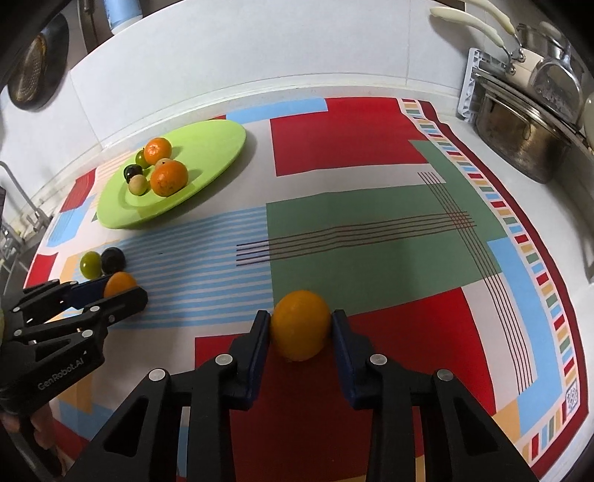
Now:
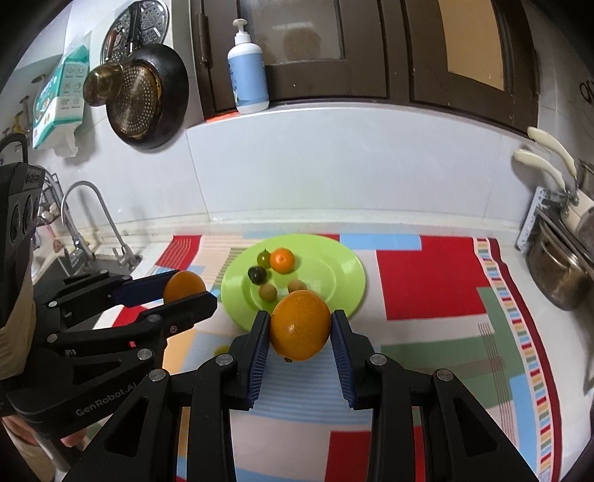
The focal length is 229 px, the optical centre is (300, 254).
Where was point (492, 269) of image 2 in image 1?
[428, 126]
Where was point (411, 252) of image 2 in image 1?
[314, 114]
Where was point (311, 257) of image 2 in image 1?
[193, 143]
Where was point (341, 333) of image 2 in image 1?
on the gripper
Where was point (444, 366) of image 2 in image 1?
[374, 220]
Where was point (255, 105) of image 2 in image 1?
[127, 21]
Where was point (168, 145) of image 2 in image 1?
[57, 93]
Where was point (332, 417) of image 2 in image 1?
[196, 316]
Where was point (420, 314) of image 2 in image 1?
[325, 164]
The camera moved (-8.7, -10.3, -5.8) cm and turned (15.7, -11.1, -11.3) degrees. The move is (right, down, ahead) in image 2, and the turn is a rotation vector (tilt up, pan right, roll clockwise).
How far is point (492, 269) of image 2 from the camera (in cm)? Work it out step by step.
In image 1: (428, 126)
Lens distortion: too large to triangulate
Estimated depth ≈ 32.0 cm
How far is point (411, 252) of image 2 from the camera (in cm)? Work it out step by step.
In image 1: (314, 114)
Lens distortion: too large to triangulate
Estimated depth ≈ 37.8 cm
